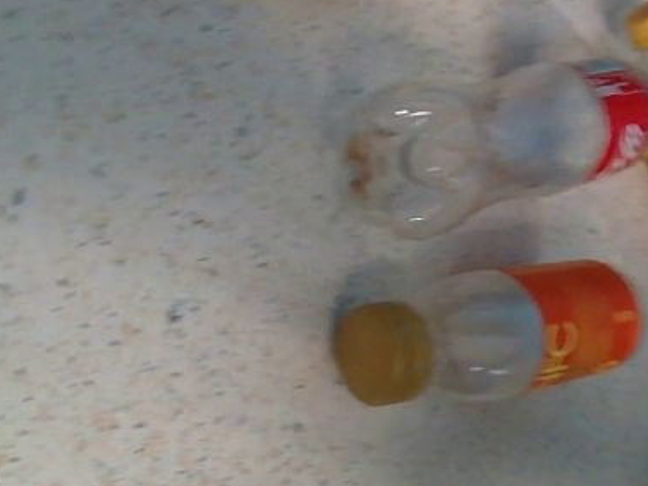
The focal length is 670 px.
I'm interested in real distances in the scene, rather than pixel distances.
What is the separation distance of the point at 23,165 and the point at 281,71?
10.6 cm

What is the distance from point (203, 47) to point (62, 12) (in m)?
0.05

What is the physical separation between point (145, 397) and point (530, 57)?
277 mm

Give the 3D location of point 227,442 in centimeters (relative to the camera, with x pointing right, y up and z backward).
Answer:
(-3.6, -7.4, -24.6)

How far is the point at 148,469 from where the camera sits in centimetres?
22.6

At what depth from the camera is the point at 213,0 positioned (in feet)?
0.81

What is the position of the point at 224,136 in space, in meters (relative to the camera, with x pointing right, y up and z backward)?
(-0.037, 0.039, -0.248)

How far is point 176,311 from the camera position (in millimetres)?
234

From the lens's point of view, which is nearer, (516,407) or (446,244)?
(446,244)

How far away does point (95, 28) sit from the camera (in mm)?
218

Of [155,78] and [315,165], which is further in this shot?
[315,165]

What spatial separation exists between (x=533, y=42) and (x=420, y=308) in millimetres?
188

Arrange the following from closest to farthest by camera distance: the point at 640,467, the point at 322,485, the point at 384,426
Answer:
the point at 322,485 < the point at 384,426 < the point at 640,467

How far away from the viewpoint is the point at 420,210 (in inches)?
9.85

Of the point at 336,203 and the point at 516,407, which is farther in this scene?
the point at 516,407

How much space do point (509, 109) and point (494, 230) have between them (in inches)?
3.45

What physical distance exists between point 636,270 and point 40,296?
0.39 m

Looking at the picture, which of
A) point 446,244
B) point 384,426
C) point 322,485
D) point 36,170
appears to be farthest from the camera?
point 446,244

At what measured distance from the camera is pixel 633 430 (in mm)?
443

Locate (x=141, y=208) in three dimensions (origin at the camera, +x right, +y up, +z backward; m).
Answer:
(-0.062, 0.012, -0.227)

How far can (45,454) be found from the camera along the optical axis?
205mm

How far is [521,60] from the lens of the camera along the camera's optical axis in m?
0.37

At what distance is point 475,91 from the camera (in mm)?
269
